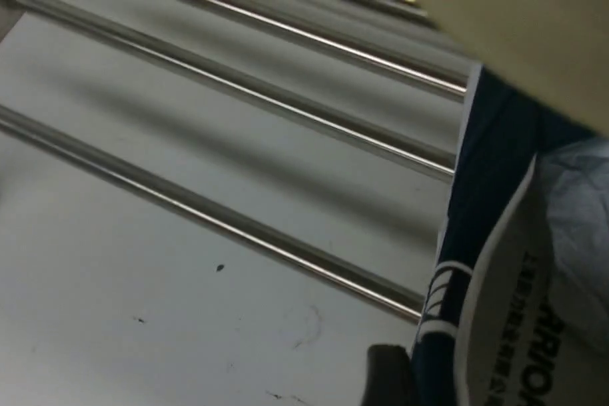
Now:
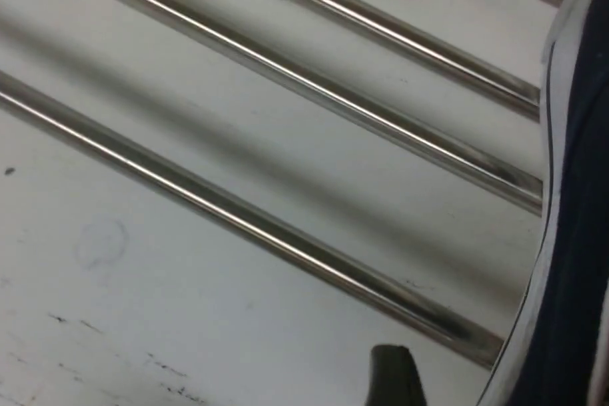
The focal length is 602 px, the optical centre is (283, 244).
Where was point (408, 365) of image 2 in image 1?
on the gripper
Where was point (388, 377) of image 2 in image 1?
on the gripper
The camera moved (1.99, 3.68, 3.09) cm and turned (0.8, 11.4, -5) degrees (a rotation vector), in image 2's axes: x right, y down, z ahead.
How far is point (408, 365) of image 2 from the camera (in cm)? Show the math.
In image 1: it moves with the camera, so can't triangulate
Depth by eye ≈ 10.9 cm
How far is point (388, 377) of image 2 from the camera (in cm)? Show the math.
In image 1: it moves with the camera, so can't triangulate
Depth by eye ≈ 10.5 cm
